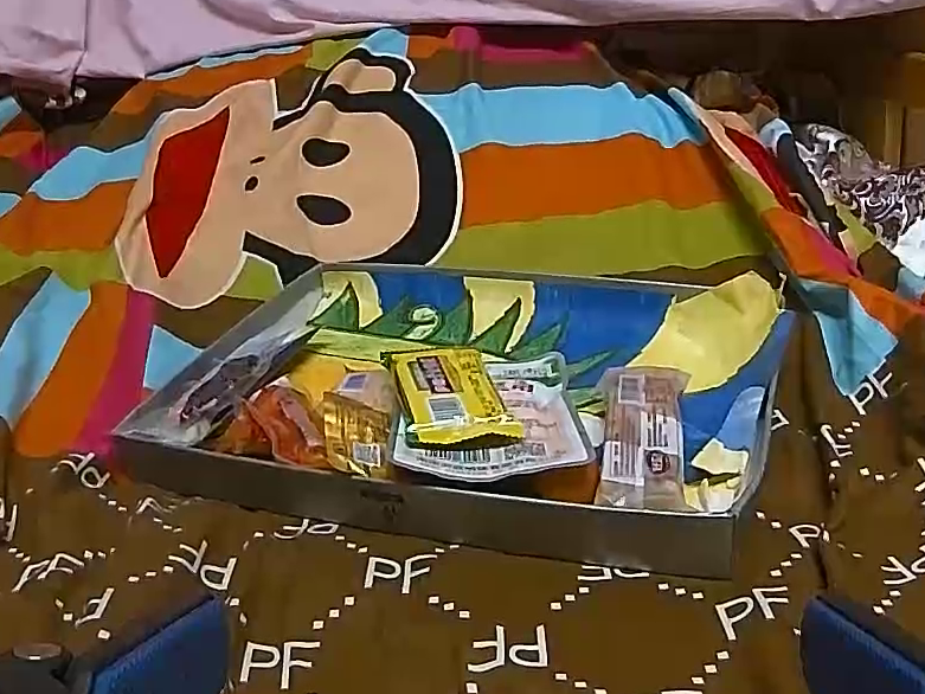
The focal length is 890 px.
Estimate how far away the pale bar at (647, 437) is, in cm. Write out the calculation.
True span ≈ 3.8 cm
Endpoints: (604, 435), (681, 439)
Apparent span = √((681 - 604)² + (439 - 435)²) = 77 px
Depth = focal length × true span / apparent span = 890 × 3.8 / 77 = 43.9 cm
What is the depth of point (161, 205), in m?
0.684
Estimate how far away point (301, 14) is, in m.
0.884
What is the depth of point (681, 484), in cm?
40.0
